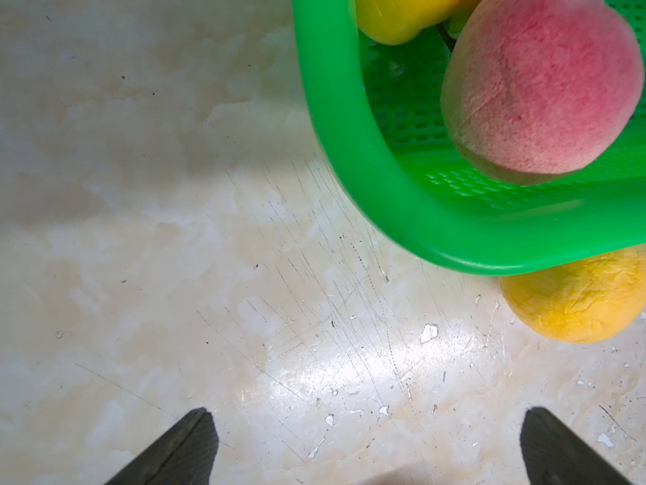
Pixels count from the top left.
For my depth test, please say which of pixel column 514, row 15 and pixel column 52, row 315 is the farther object.
Answer:
pixel column 52, row 315
Give me the depth of pixel column 288, row 187. I need it in inches. Just the number.
Answer:
7.0
Depth estimate for pixel column 332, row 69, please. I need it in inches. Just the number.
Answer:
3.3
If I'm looking through this camera, how far away is pixel column 66, row 200, in inches? Just the number.
Answer:
6.5
How far away from the viewer does pixel column 130, row 160 sit, in inches? Just the number.
Answer:
6.5
